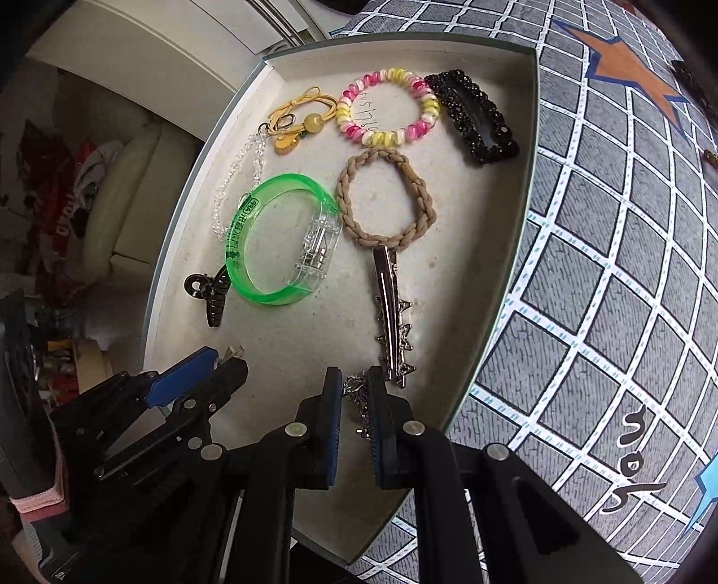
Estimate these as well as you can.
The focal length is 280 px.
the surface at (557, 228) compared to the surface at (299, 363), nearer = surface at (557, 228)
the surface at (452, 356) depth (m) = 0.12
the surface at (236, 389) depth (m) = 0.15
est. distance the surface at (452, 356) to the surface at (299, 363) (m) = 0.08
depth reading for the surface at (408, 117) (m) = 0.13
